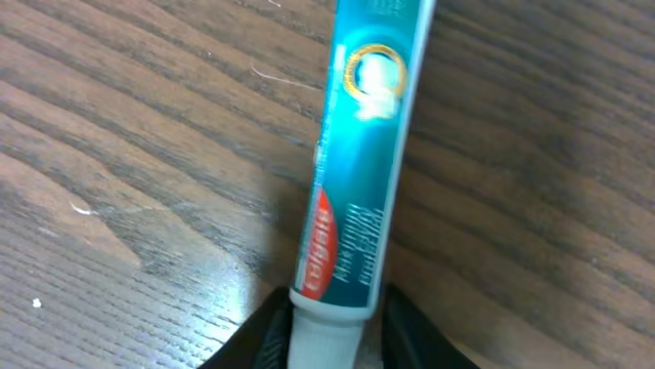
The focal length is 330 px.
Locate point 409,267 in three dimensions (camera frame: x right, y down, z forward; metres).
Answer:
(0.023, 0.024, 0.098)

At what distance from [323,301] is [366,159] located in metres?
0.034

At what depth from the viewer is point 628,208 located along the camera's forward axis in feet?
0.314

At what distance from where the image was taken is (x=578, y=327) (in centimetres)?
9.6

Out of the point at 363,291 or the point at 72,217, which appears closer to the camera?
the point at 363,291

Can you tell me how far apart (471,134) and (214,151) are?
77mm

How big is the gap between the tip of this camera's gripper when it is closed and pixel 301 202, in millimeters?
30

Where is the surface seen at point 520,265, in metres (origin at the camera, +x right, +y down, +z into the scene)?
(0.056, 0.024, 0.097)

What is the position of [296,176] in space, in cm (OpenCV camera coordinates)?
(-1.0, -0.3, 9.9)

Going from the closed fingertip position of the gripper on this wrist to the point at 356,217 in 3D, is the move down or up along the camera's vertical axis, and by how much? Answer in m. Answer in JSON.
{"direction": "up", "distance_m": 0.027}

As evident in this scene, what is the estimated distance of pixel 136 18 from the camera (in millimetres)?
102

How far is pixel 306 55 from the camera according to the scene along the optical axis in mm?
99

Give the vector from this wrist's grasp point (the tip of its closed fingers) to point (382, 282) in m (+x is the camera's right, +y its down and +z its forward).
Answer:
(0.016, -0.005, 0.003)

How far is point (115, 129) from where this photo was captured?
0.102 meters

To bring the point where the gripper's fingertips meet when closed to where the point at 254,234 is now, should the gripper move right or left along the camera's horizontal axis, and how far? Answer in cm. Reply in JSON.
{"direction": "left", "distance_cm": 2.2}

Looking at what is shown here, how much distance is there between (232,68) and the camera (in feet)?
0.328

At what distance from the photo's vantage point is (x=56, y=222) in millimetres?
102

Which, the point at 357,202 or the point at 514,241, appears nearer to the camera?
the point at 357,202

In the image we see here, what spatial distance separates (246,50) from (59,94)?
0.198ft

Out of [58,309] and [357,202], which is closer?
[357,202]

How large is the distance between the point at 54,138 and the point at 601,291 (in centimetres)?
17.1

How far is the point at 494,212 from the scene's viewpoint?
9.7 cm

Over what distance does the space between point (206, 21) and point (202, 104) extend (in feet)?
0.083

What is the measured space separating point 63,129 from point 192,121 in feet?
0.136

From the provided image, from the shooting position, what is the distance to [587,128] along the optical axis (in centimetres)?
9.6
